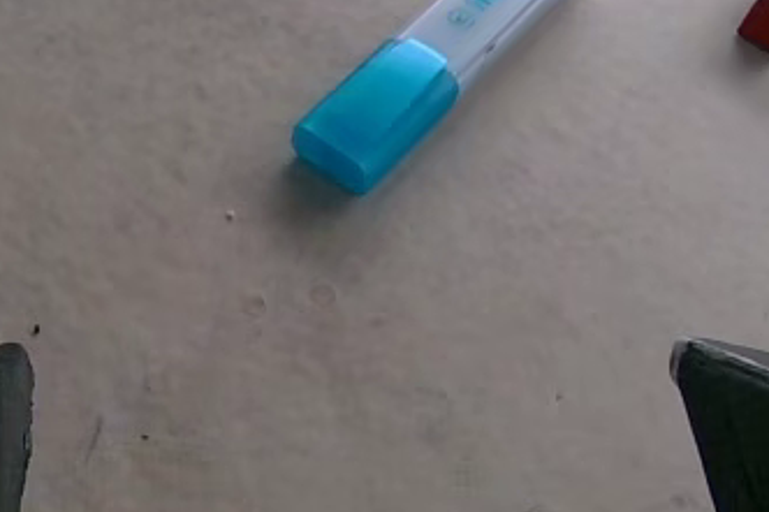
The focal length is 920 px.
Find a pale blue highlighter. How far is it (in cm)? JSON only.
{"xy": [371, 119], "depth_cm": 21.7}
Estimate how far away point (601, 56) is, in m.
0.247
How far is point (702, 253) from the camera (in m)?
0.215
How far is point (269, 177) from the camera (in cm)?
21.6
